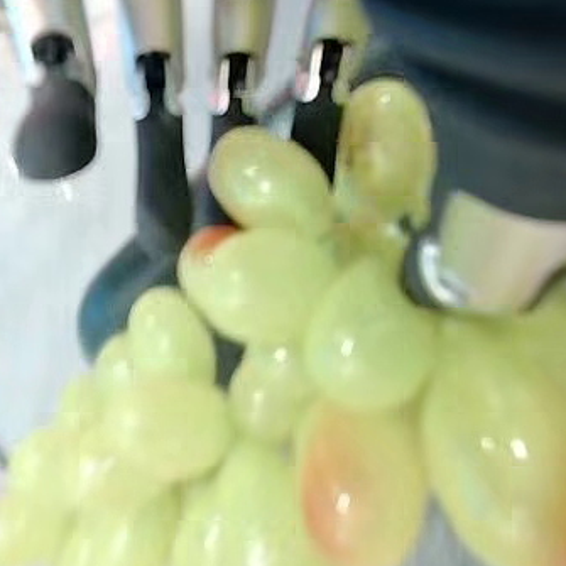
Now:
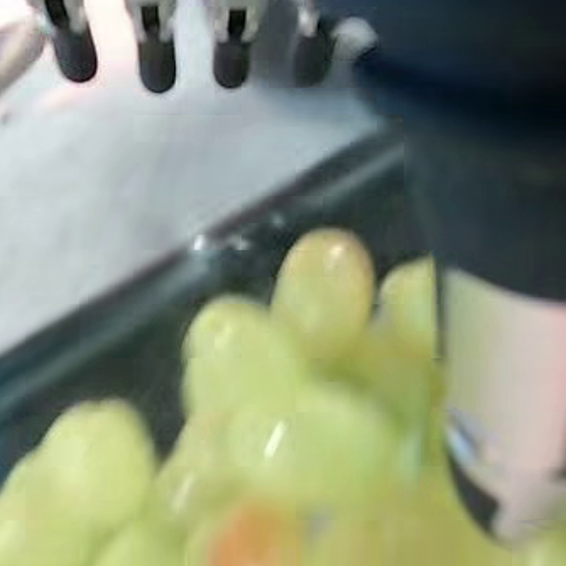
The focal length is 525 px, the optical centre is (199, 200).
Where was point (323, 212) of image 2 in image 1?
hidden
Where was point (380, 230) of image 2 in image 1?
hidden
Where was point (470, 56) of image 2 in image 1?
on the gripper
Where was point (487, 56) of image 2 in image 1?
on the gripper
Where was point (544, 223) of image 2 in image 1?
on the gripper
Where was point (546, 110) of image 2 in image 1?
on the gripper
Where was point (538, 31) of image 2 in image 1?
on the gripper
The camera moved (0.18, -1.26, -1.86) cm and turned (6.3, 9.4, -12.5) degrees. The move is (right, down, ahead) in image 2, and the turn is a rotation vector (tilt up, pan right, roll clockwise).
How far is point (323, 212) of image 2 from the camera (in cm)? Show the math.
Match in image 1: hidden, so can't triangulate
Depth ~ 27.5 cm
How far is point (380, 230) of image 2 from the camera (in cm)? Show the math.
Match in image 1: hidden, so can't triangulate
Depth ~ 24.9 cm
